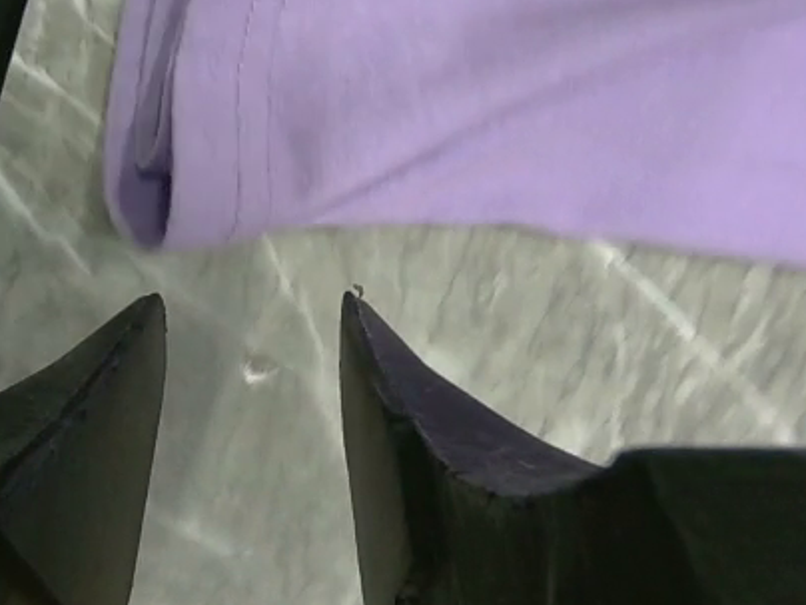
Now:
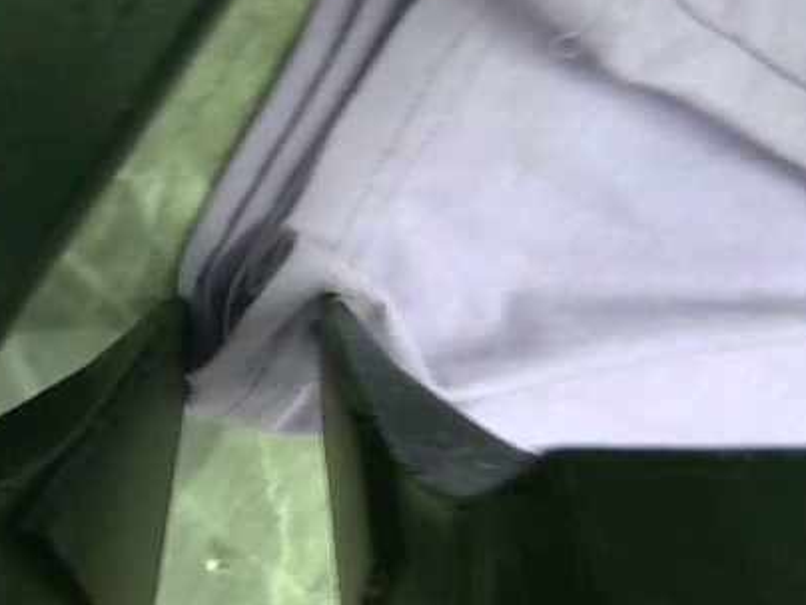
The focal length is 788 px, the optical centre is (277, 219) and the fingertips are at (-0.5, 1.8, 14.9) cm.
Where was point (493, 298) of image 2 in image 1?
[439, 32]
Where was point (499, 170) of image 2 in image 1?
out of view
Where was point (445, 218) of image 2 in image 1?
out of view
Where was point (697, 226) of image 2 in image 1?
out of view
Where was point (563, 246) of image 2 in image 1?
out of view
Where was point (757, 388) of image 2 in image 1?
[757, 76]
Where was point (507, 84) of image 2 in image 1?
out of view
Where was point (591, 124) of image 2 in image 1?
out of view
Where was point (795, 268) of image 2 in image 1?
out of view
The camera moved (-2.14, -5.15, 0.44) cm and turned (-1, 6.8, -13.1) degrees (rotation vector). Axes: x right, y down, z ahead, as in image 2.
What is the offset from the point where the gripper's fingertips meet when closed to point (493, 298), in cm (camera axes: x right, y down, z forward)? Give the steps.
Same point in image 1: (439, 32)
Lens distortion: small
Corrected for the turn = (439, 32) rotated by (1, -6.8, 13.1) degrees = (383, 52)
Shift in y = 52 - 298 = -246 px
Pixels from centre = 52 - 219 = -167 px
Depth = (focal length * move down - pixels from centre * move ahead) / shift = (788 * (-5.15) - (-167) * 0.44) / (-246) = (-4058.2 - (-73.48)) / (-246) = -3984.72 / (-246) = 16.2 cm
Right of the camera = (x - centre x) * depth / focal length = (493 - 277) * 16.2 / 788 = 4.4 cm
Down from the camera = (y - centre y) * depth / focal length = (298 - 219) * 16.2 / 788 = 1.6 cm
Offset = (right, down, depth) - fingertips = (4.4, 1.6, 16.2) - (-0.5, 1.8, 14.9) = (4.9, -0.2, 1.3) cm
Between the fingers? maybe
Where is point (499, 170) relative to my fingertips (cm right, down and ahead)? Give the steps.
Same point in image 1: out of view, so can't triangulate
Depth: about 14.9 cm
Right of the camera = (x - centre x) * depth / focal length = (499 - 277) * 14.9 / 788 = 4.2 cm
Down from the camera = (y - centre y) * depth / focal length = (170 - 219) * 14.9 / 788 = -0.9 cm
Offset = (right, down, depth) - fingertips = (4.2, -0.9, 14.9) - (-0.5, 1.8, 14.9) = (4.7, -2.7, 0.0) cm
Between the fingers? no
